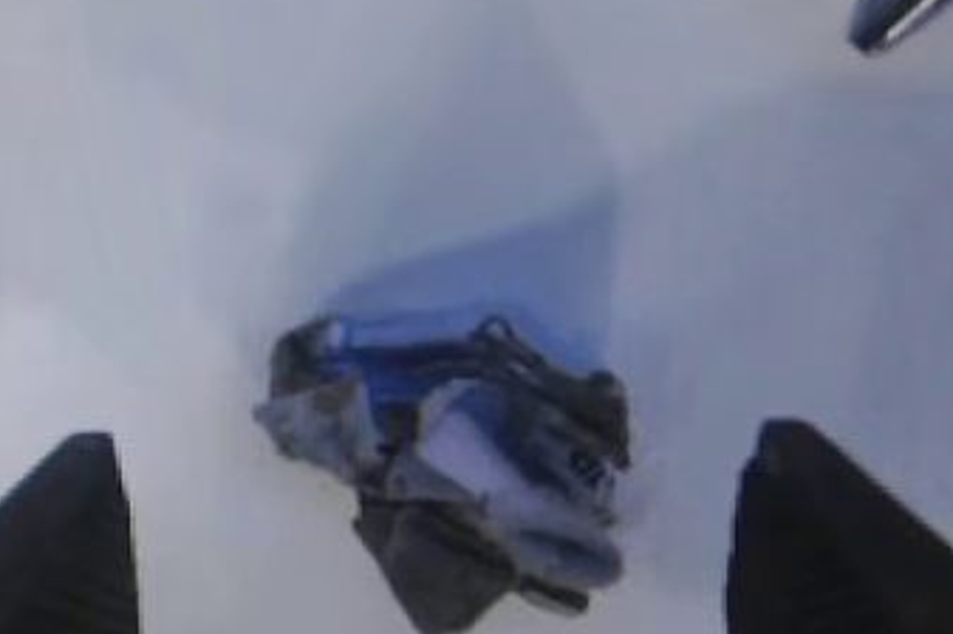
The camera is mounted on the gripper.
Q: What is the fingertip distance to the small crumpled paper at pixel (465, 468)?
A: 0.004 m
